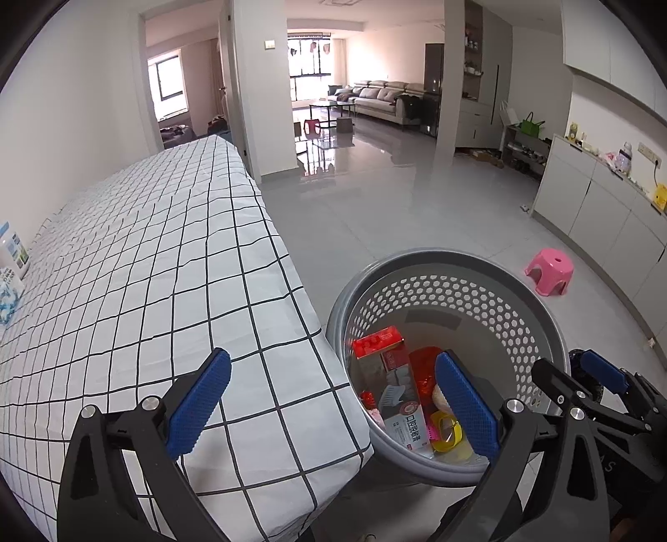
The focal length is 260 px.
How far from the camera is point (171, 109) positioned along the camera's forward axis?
13.017ft

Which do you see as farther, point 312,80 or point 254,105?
point 312,80

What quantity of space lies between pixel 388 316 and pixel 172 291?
273mm

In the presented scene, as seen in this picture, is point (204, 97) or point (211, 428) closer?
point (211, 428)

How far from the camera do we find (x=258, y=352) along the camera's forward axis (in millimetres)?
182

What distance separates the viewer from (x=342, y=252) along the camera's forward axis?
1.453 m

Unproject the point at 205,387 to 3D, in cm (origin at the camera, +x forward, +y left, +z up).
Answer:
(7.9, 4.7, -4.0)

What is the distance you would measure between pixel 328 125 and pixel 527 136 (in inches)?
126.75

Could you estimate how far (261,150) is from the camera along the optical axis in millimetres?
2051

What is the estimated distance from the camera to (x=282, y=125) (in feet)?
6.419

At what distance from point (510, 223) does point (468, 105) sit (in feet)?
6.439

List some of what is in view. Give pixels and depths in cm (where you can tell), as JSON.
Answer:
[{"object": "checked sheet", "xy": [146, 271], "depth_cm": 25.4}, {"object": "yellow tape ring", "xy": [446, 429]}]

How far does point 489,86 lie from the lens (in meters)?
2.267

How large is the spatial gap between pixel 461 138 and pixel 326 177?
6.894 feet

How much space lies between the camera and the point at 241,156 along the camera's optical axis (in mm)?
2406

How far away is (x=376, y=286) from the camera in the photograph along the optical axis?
288 millimetres

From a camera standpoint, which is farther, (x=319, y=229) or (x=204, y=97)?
(x=204, y=97)

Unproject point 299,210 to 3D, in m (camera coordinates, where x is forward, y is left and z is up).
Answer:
(1.806, 0.252, 0.498)
